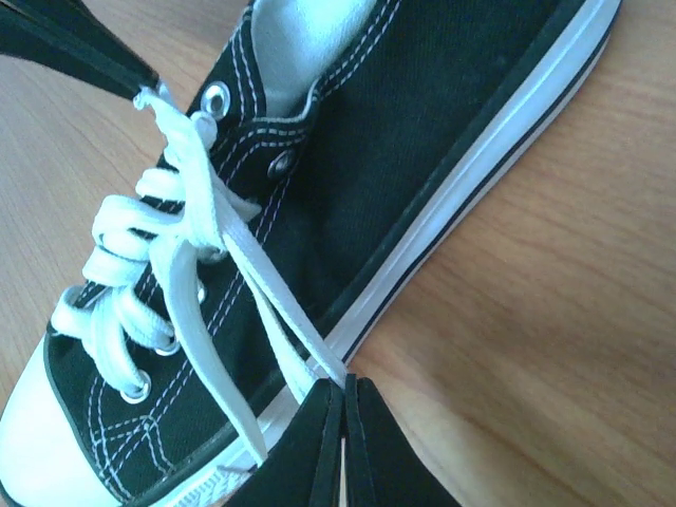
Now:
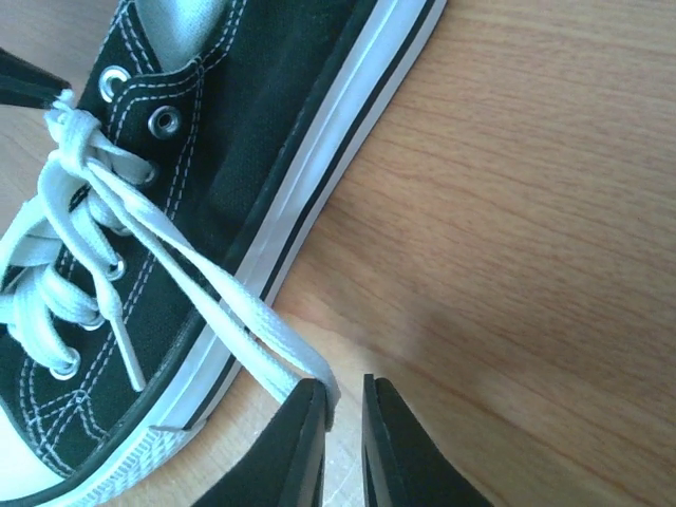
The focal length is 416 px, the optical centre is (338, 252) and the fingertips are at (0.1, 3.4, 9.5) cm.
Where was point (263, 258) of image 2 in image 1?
[362, 313]
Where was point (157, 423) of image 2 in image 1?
[226, 463]
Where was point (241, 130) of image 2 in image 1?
[362, 179]
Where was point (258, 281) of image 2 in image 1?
[348, 340]
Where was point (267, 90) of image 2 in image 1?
[399, 143]
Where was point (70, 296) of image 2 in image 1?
[148, 321]
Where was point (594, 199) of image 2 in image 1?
out of view
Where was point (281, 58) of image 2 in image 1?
[420, 113]
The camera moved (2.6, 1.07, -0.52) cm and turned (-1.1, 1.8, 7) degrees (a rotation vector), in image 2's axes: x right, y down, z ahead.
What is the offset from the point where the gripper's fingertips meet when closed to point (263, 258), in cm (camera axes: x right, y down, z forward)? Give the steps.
Same point in image 1: (362, 313)
Lens distortion: small
Without the rotation = (362, 313) rotated by (1.1, -1.8, -7) degrees = (356, 302)
Disparity in x = 356 - 263 = 93 px
Pixels from centre = 356 - 338 = 18 px
Depth = (focal length × move right - pixels from centre × move ahead) / disparity = (416 × 2.6 - 18 × (-0.52)) / 93 = (1081.6 - (-9.36)) / 93 = 1090.96 / 93 = 11.7 cm
Right of the camera = (x - centre x) × depth / focal length = (263 - 338) × 11.7 / 416 = -2.1 cm
Down from the camera = (y - centre y) × depth / focal length = (258 - 252) × 11.7 / 416 = 0.2 cm
From the fingertips = (right, down, depth) - fingertips = (-2.1, 0.2, 11.7) - (0.1, 3.4, 9.5) = (-2.2, -3.2, 2.2) cm
Would closing now pinch that exact spot? no
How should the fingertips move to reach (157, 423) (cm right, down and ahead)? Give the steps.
Same point in image 1: (226, 463)
Lens distortion: small
Without the rotation = (226, 463) rotated by (1.1, -1.8, -7) degrees = (239, 467)
Disparity in x = 239 - 157 = 82 px
Pixels from centre = 239 - 338 = -99 px
Depth = (focal length × move right - pixels from centre × move ahead) / disparity = (416 × 2.6 - (-99) × (-0.52)) / 82 = (1081.6 - 51.48) / 82 = 1030.12 / 82 = 12.6 cm
Right of the camera = (x - centre x) × depth / focal length = (157 - 338) × 12.6 / 416 = -5.5 cm
Down from the camera = (y - centre y) × depth / focal length = (423 - 252) × 12.6 / 416 = 5.2 cm
From the fingertips = (right, down, depth) - fingertips = (-5.5, 5.2, 12.6) - (0.1, 3.4, 9.5) = (-5.6, 1.8, 3.1) cm
Would closing now pinch that exact spot? no
